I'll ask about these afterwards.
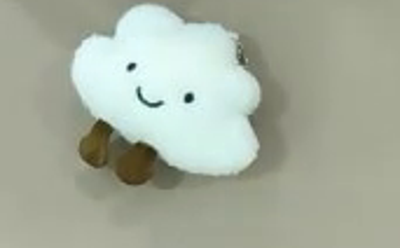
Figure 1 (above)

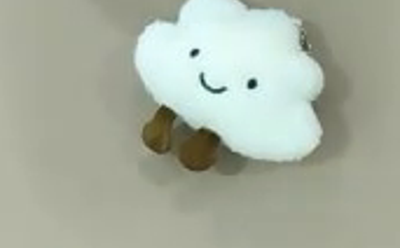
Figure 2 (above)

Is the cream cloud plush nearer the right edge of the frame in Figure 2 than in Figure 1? yes
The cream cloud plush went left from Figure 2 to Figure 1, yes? yes
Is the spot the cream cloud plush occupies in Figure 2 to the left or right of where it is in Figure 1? right
